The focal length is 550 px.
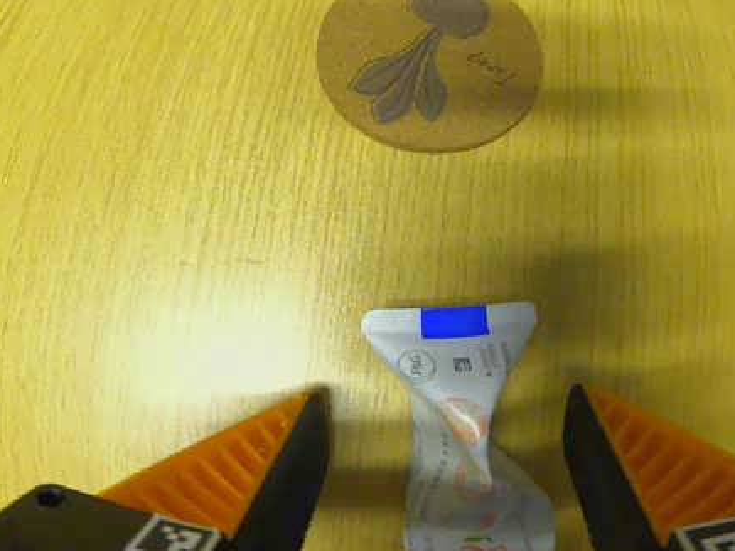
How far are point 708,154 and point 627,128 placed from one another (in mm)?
39

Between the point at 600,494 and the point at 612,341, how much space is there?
0.266ft

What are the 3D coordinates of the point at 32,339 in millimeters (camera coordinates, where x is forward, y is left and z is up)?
(170, 123, -32)

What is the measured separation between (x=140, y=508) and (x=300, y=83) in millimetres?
159

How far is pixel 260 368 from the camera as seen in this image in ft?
0.563

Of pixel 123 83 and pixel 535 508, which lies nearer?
pixel 535 508

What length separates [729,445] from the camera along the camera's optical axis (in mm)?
171

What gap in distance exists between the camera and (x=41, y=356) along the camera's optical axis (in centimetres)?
17.0

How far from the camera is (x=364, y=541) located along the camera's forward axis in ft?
0.550

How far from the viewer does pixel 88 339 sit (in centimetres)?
17.1

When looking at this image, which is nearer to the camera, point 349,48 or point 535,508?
point 535,508

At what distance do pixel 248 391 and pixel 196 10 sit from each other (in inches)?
6.30

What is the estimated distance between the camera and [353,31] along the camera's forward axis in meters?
0.180

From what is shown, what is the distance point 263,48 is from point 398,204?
0.084 meters

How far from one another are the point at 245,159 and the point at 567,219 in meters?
0.114

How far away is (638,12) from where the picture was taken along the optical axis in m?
0.185

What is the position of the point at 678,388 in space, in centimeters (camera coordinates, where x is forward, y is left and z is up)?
(17.3, -11.2, -5.2)

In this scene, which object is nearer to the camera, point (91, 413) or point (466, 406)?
point (466, 406)

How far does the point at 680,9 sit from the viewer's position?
18.6cm

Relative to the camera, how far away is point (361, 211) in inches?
6.98

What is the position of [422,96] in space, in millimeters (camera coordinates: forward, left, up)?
(178, -18, 71)
